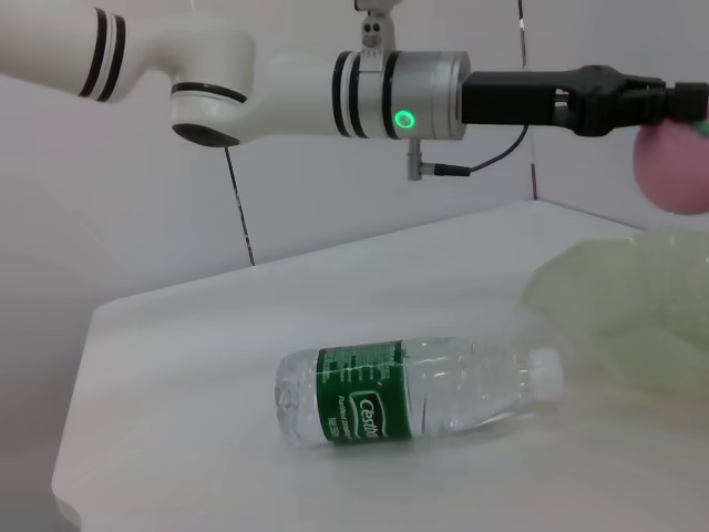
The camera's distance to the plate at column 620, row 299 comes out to 52.9 centimetres.
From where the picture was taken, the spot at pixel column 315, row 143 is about 84.2 centimetres away.
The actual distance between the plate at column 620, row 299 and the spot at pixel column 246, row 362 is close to 31.2 centimetres.
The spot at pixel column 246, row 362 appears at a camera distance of 58.1 centimetres.
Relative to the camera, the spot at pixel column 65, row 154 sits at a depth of 76.5 centimetres.
